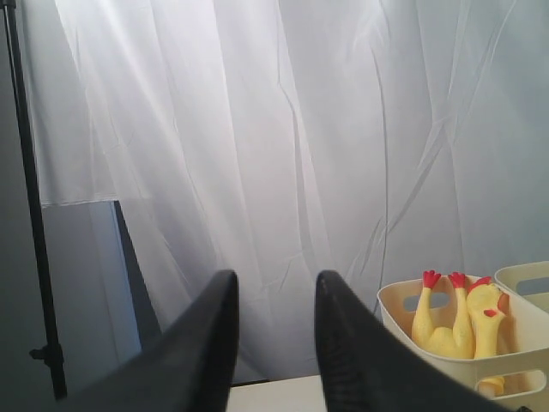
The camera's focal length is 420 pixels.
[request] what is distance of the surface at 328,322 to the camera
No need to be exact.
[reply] approximately 10 cm
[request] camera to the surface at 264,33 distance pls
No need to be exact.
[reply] approximately 76 cm
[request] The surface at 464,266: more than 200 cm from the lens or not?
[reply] no
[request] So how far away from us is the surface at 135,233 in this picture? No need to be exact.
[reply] approximately 94 cm
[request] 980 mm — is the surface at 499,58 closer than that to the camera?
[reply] yes
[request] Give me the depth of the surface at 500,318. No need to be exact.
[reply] approximately 59 cm
